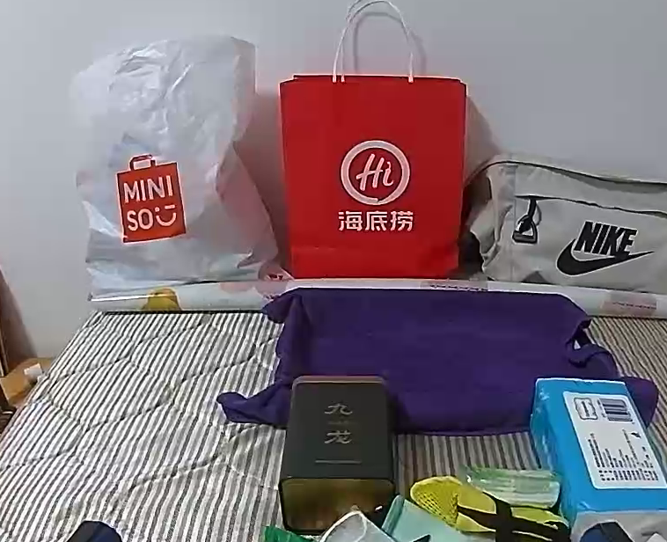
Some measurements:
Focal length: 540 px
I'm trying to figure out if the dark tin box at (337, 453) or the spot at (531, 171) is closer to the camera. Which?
The dark tin box at (337, 453)
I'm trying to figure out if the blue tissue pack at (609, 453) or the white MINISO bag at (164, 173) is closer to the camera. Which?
The blue tissue pack
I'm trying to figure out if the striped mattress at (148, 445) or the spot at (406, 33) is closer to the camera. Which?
The striped mattress at (148, 445)
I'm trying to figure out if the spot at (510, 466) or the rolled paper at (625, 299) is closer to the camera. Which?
The spot at (510, 466)
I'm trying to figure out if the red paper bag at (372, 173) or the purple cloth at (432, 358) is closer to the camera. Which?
The purple cloth
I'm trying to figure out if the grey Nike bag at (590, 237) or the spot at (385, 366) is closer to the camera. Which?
The spot at (385, 366)
